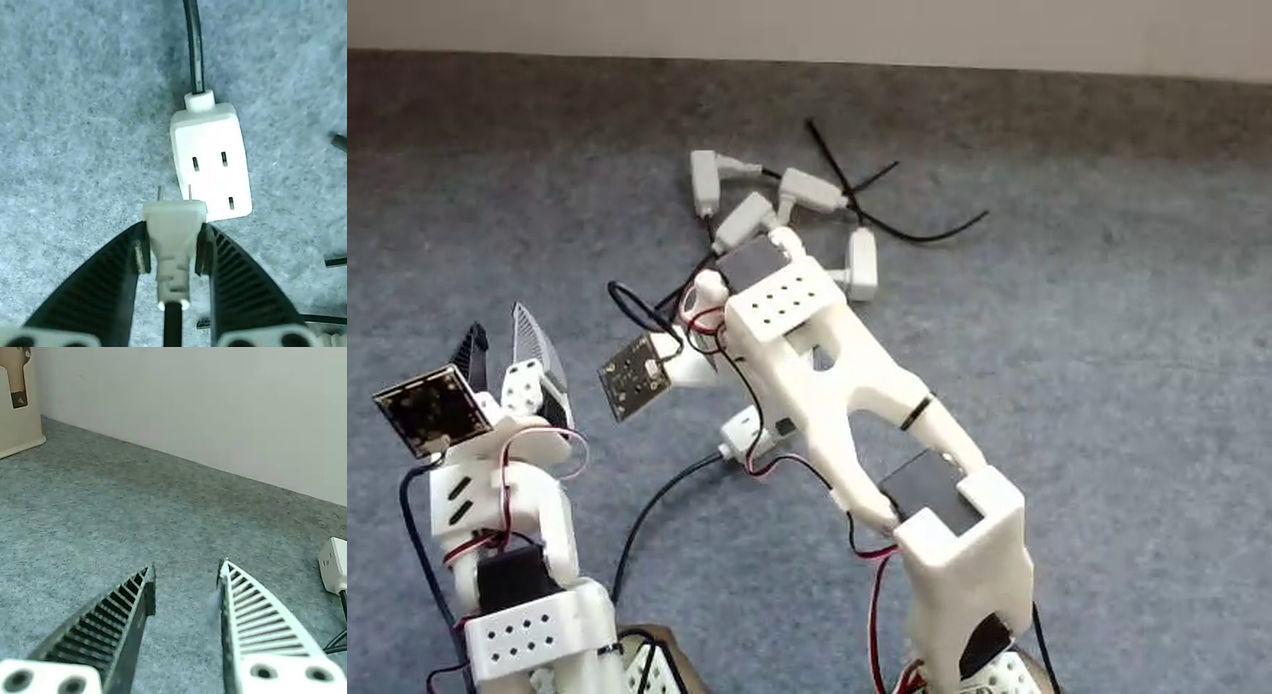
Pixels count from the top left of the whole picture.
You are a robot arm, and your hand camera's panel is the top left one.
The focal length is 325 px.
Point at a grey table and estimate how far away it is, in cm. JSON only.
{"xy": [30, 108], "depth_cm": 15.5}
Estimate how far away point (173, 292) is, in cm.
10.8
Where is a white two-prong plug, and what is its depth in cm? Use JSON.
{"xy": [173, 218], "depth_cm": 12.1}
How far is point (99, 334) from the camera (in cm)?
7.8
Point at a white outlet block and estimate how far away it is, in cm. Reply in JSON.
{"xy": [211, 170], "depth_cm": 13.8}
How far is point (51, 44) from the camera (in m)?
0.140
